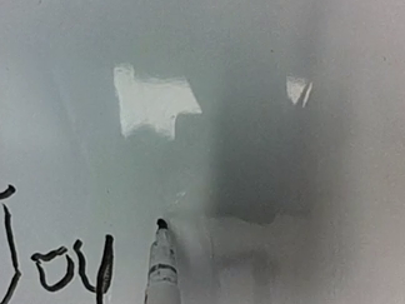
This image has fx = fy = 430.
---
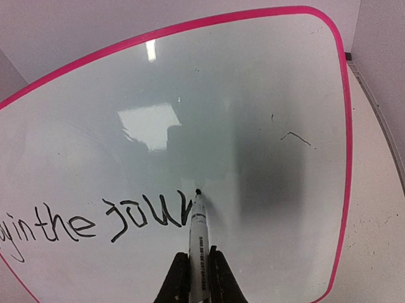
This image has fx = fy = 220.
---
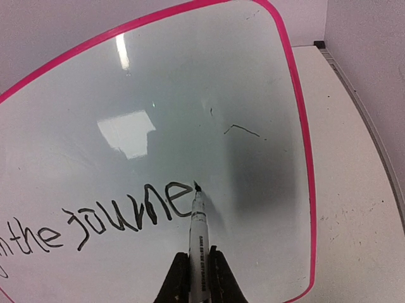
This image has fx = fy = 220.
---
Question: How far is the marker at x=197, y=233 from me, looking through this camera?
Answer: 104mm

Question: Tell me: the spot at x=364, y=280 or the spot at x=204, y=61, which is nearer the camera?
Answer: the spot at x=204, y=61

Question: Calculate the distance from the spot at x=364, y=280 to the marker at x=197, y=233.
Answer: 273mm

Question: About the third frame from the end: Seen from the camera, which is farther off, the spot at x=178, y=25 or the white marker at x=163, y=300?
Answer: the spot at x=178, y=25

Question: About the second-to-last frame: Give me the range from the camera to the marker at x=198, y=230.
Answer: 106mm

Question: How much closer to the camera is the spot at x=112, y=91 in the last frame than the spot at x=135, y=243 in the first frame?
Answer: 35mm

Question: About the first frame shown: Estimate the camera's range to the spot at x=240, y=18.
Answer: 132mm

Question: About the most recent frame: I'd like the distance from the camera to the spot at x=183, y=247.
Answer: 160mm

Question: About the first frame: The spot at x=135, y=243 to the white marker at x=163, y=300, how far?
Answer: 54mm

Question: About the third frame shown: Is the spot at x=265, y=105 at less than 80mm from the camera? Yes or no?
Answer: no

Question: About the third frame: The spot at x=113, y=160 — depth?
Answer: 138mm

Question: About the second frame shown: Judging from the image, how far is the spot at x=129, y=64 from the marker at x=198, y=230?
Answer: 106mm

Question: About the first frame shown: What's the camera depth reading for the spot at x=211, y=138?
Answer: 145mm

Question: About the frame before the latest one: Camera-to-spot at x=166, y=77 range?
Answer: 127mm

